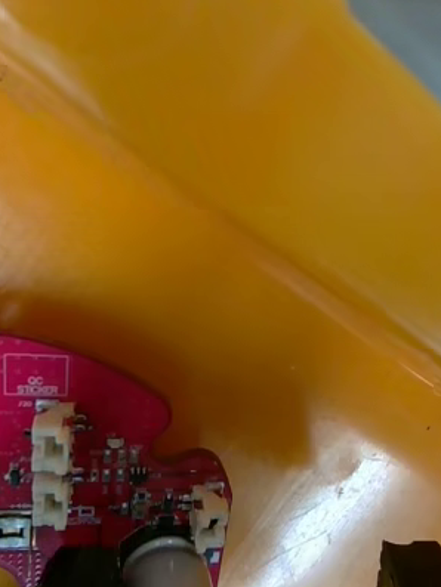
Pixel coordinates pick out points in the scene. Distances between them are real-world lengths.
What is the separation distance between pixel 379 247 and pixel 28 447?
0.073 m

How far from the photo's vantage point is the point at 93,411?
96mm

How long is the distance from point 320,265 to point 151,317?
34 millimetres

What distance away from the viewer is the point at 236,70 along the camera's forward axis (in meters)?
0.101

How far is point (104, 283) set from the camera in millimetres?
106

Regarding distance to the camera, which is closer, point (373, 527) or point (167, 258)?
point (167, 258)

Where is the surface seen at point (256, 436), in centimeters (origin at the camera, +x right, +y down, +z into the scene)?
(0.8, 2.9, 11.9)

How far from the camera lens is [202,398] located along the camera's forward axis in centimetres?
11.5

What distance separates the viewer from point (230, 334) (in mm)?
113

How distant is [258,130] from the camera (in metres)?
0.104

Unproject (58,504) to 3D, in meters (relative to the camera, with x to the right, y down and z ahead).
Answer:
(-0.027, 0.035, 0.097)

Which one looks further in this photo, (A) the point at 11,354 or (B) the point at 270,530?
(B) the point at 270,530

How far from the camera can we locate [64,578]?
93 mm

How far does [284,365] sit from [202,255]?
0.093ft

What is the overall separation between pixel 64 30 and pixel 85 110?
0.50 inches

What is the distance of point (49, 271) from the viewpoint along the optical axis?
10.4 cm

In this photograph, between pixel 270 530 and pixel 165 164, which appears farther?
pixel 270 530

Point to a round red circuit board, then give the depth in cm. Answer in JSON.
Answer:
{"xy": [45, 465], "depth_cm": 9.1}
